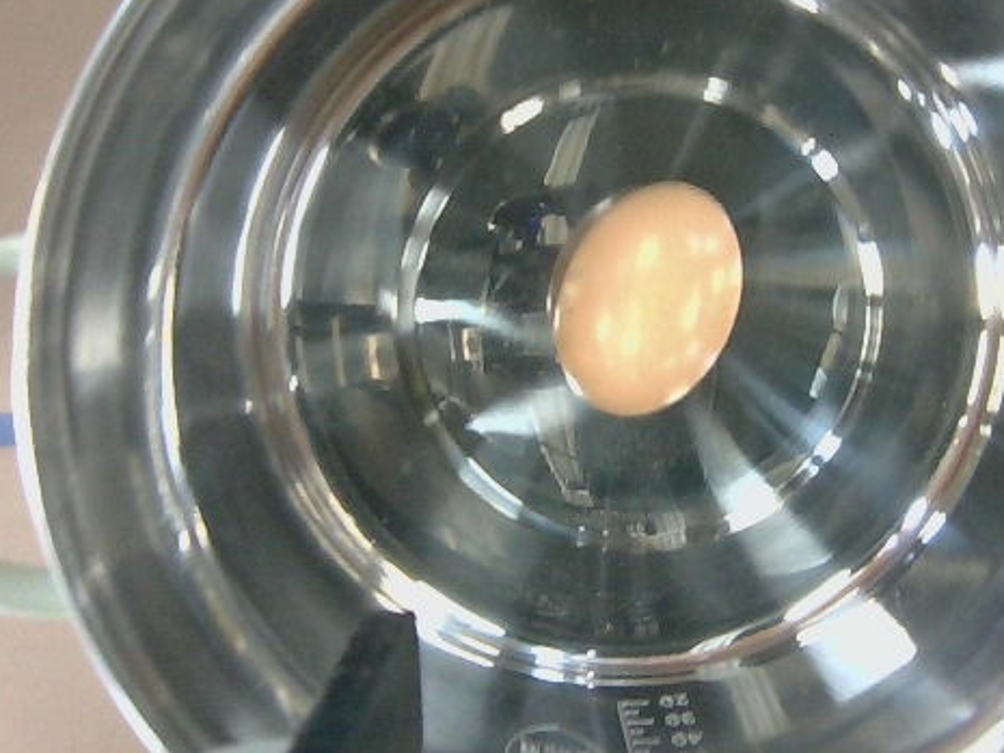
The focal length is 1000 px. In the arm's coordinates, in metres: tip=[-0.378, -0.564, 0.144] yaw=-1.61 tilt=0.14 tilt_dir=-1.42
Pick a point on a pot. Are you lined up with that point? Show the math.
Pot: at (804, 590)
Spot straight below the gripper: (630, 455)
Offset right in the image ~ 0.046 m
Offset up in the image ~ -0.037 m
Image right, in the arm's axes = (cos(yaw), sin(yaw)) = (cos(-1.61), sin(-1.61)) = (-0.039, -0.999)
Image up, in the arm's axes = (-sin(yaw), cos(yaw)) = (0.999, -0.039)
Move = offset right * image right + offset up * image up = 0.046 * (-0.039, -0.999) + (-0.037) * (0.999, -0.039) = (-0.039, -0.045) m
Target = tip + move = (-0.378, -0.564) + (-0.039, -0.045) = (-0.417, -0.609) m
Distance to move = sqrt((-0.039)**2 + (-0.045)**2) = 0.060 m
Lined up (within 0.02 m)? 0.060 >= 0.02, so no
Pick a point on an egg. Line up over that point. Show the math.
Egg: at (650, 277)
Spot straight below the gripper: (630, 455)
Offset right in the image ~ 0.003 m
Offset up in the image ~ 0.050 m
Image right, in the arm's axes = (cos(yaw), sin(yaw)) = (cos(-1.61), sin(-1.61)) = (-0.039, -0.999)
Image up, in the arm's axes = (-sin(yaw), cos(yaw)) = (0.999, -0.039)
Move = offset right * image right + offset up * image up = 0.003 * (-0.039, -0.999) + 0.050 * (0.999, -0.039) = (0.050, -0.005) m
Target = tip + move = (-0.378, -0.564) + (0.050, -0.005) = (-0.328, -0.569) m
Distance to move = sqrt(0.050**2 + (-0.005)**2) = 0.050 m
Lined up before moving (within 0.02 m)? 0.050 >= 0.02, so no
